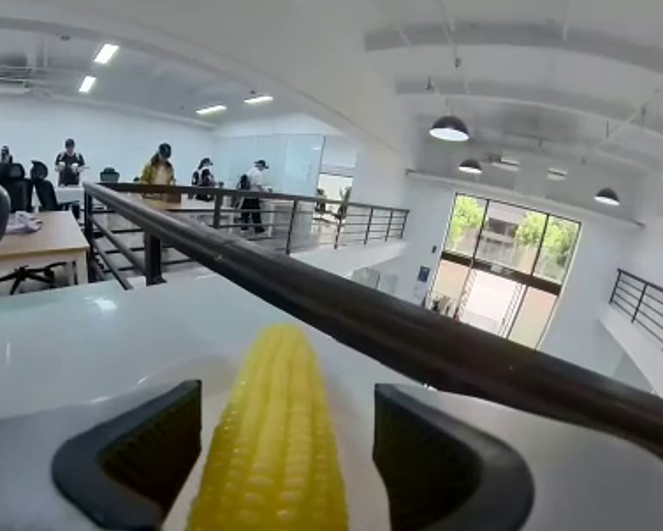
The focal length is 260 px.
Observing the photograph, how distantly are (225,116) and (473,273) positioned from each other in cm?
769.5

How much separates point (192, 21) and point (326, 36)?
200.2 centimetres

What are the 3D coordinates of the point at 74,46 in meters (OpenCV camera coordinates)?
(-4.478, -4.016, 2.518)

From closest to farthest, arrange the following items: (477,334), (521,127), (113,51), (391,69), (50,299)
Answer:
(477,334) < (50,299) < (113,51) < (391,69) < (521,127)

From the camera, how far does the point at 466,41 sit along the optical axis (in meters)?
2.808

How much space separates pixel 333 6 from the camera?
266.4 cm

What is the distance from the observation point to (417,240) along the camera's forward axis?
25.181 ft

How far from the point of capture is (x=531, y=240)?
6071 millimetres

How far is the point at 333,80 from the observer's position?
128.65 inches

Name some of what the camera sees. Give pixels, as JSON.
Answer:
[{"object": "yellow corn cob", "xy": [266, 487]}]

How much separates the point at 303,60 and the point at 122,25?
211.4cm

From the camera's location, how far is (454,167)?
641.1cm

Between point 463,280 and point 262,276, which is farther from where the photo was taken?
point 463,280

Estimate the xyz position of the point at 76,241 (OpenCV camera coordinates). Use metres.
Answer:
(-1.272, -0.107, 0.967)

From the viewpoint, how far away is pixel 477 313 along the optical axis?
7276 mm

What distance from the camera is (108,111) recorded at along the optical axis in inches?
170.32

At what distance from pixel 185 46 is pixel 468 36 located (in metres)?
3.535

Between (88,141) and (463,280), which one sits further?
(463,280)
